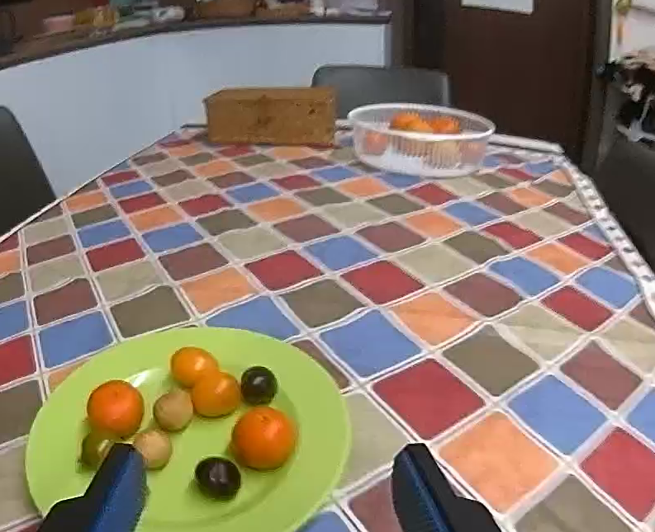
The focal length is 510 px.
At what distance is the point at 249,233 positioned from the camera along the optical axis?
0.619 metres

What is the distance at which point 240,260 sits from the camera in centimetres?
55.5

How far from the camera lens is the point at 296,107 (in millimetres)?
940

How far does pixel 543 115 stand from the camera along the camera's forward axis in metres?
2.206

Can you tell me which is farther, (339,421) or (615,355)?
(615,355)

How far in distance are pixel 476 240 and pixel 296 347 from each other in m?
0.298

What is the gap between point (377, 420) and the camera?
34.8cm

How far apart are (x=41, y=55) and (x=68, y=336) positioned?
1.193 meters

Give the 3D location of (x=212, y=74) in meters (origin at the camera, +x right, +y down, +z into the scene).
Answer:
(-0.451, -0.796, 1.959)

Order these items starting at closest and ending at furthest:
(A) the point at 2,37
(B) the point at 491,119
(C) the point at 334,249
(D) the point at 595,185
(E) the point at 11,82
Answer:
(C) the point at 334,249, (D) the point at 595,185, (E) the point at 11,82, (A) the point at 2,37, (B) the point at 491,119

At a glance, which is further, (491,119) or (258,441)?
(491,119)

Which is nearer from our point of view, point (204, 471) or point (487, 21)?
point (204, 471)

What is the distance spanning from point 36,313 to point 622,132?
2.126 m

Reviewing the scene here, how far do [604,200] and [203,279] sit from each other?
64.0cm

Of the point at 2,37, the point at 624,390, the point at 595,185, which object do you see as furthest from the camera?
the point at 2,37

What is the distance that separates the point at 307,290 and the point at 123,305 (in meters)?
0.183

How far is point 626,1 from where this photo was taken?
1.700 m

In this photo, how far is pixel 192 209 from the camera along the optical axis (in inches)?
27.05

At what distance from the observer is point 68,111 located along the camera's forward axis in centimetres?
137.3

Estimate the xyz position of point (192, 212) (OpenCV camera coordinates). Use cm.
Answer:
(-18.3, -7.5, 68.0)

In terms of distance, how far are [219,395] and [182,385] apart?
1.67 inches

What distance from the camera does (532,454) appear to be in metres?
0.317

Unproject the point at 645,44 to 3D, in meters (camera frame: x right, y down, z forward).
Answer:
(1.403, -0.986, 1.757)
